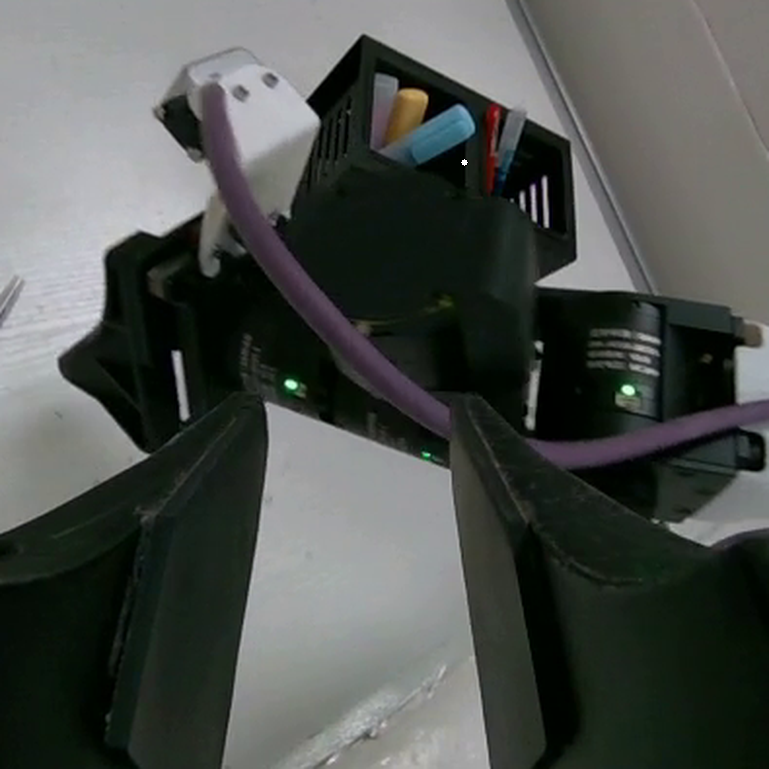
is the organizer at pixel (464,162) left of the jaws Nope
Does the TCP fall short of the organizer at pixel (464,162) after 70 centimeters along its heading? Nope
